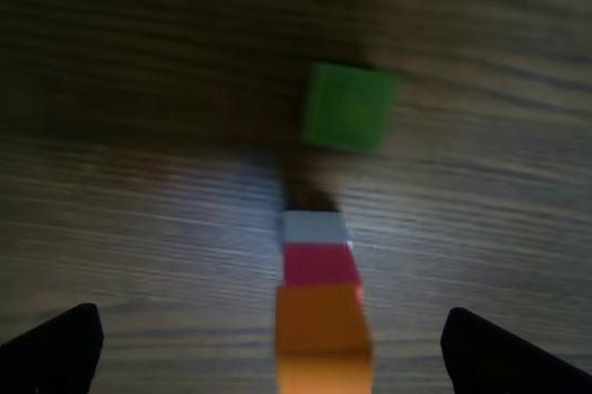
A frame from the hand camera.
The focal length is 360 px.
From the wrist cam's point of view, where is the green cube seen at 352,92 relative to the gripper's aim, horizontally and vertically? Use m. Reply in plain English.
To face the green cube seen at 352,92 head-on, the hand should translate 0.02 metres right and 0.05 metres up.

How far does the arm still need to advance before the fingertips are even with the green cube seen at 352,92? Use m. Reply in plain English.
Along the gripper's pointing direction, the green cube seen at 352,92 lies ahead of the fingertips by 0.05 metres.

